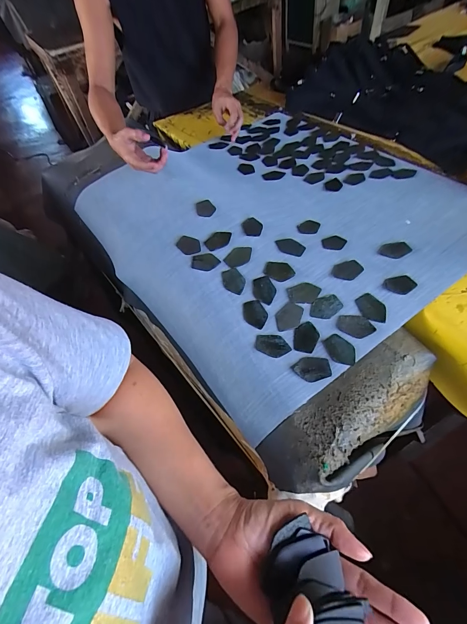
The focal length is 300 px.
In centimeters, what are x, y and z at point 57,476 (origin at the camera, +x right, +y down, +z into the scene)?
(-9.8, 9.1, 16.8)

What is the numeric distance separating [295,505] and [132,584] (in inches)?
5.35

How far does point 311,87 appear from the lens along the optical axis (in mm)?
940

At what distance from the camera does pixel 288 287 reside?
0.53 metres

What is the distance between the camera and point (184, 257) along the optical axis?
23.03 inches

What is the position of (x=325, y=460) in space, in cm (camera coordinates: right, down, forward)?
(12.1, 19.5, 39.9)

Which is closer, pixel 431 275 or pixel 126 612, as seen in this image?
pixel 126 612

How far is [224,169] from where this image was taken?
0.79 metres

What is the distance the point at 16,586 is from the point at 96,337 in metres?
0.16

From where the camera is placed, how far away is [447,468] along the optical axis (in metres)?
1.09

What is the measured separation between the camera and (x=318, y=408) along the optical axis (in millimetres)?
428

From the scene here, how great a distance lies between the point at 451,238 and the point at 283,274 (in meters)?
0.34

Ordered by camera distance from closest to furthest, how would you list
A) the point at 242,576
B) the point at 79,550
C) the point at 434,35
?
the point at 79,550 < the point at 242,576 < the point at 434,35

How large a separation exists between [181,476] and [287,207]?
0.57m

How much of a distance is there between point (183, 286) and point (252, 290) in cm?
12.9

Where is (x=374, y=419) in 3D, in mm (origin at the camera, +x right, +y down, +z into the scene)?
(198, 150, 425)

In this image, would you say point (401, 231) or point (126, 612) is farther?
point (401, 231)

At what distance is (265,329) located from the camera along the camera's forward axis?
498mm

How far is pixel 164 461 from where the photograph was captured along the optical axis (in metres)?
0.28

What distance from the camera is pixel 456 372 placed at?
481 mm

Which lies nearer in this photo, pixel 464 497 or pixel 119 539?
pixel 119 539

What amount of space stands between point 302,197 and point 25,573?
715 mm

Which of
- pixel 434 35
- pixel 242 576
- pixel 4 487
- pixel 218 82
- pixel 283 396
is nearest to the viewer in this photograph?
pixel 4 487
